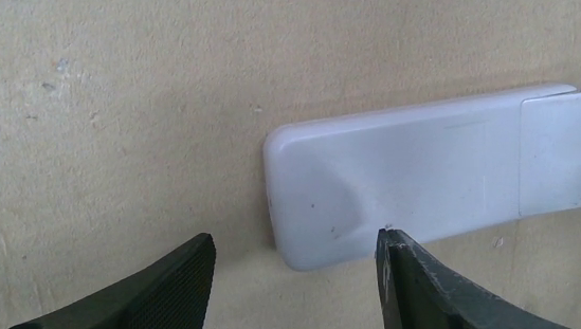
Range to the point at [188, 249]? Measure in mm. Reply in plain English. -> The point at [188, 249] appears at a camera distance of 125 mm.
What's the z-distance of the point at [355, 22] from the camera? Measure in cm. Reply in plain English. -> Along the camera's viewing axis, the point at [355, 22] is 16.5 cm out.
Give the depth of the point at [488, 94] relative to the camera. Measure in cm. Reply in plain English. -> The camera sees the point at [488, 94] at a depth of 17.7 cm.
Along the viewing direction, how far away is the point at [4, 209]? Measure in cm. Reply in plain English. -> The estimated depth of the point at [4, 209] from the camera is 15.5 cm.
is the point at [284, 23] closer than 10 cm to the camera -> No.
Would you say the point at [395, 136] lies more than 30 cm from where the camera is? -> No.
